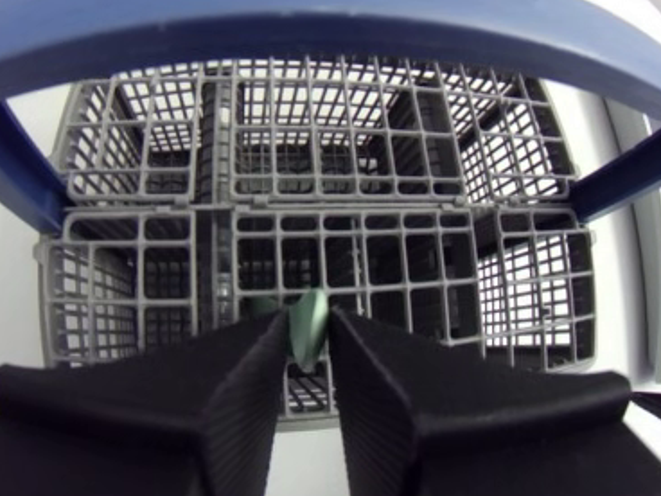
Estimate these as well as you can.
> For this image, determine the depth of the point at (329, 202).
Somewhere near 13.8 centimeters.
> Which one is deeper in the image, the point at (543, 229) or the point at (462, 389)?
The point at (543, 229) is further away.
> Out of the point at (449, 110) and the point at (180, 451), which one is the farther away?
The point at (449, 110), by depth.
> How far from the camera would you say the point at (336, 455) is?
Roughly 23.4 centimeters.
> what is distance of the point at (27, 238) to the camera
21.8 centimeters from the camera.
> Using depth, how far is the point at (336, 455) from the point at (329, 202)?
~17.6 centimeters
